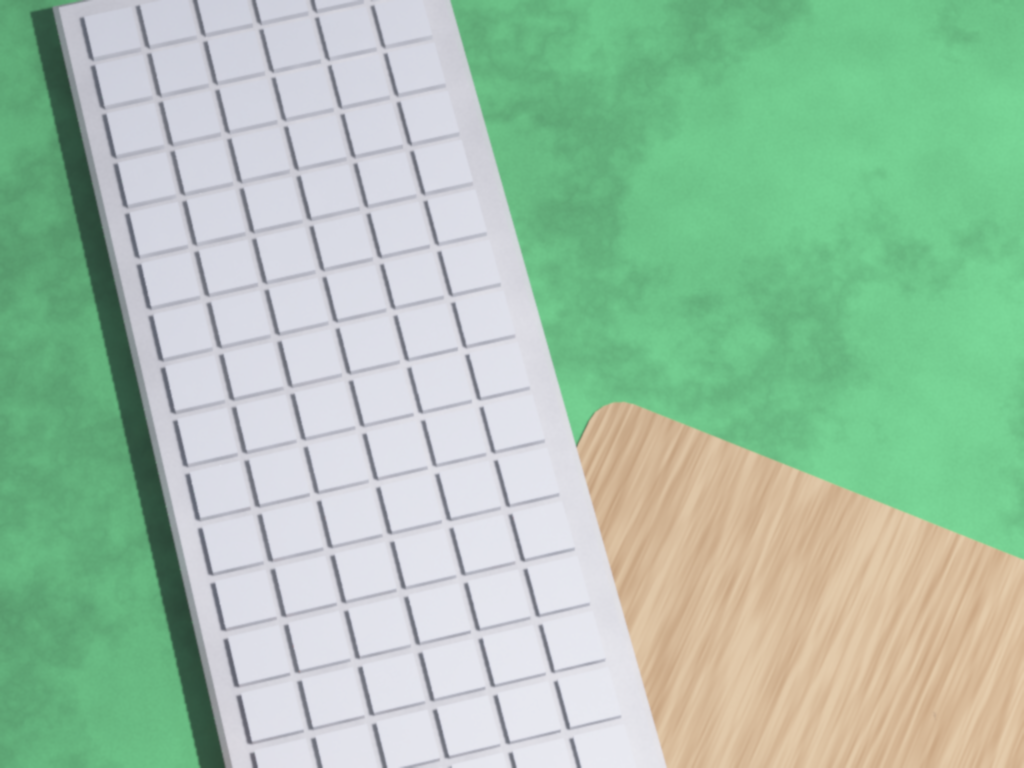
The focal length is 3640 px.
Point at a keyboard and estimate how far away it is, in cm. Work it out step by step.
Pixel: (350, 390)
Endpoints: (150, 434), (546, 344)
Apparent span = √((546 − 150)² + (434 − 344)²) = 406 px
Actual span ≈ 12.9 cm
Depth = focal length × actual span / apparent span = 3640 × 12.9 / 406 = 115.7 cm
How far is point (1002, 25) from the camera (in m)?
1.23
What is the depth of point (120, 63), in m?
1.21
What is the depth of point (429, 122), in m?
1.20
